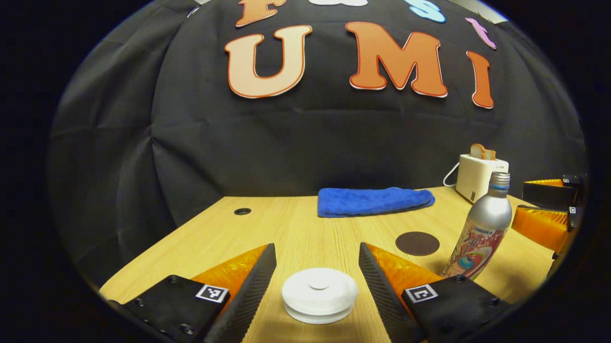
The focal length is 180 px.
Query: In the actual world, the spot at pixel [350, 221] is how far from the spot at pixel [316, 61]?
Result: Looks like 54.2 centimeters.
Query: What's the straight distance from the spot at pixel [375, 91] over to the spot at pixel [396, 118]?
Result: roughly 11.7 centimeters
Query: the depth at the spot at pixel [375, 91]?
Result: It's about 47.3 centimeters away.
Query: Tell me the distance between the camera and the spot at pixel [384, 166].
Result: 56.0 centimeters.
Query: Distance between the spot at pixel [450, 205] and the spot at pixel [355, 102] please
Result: 47.2 centimeters
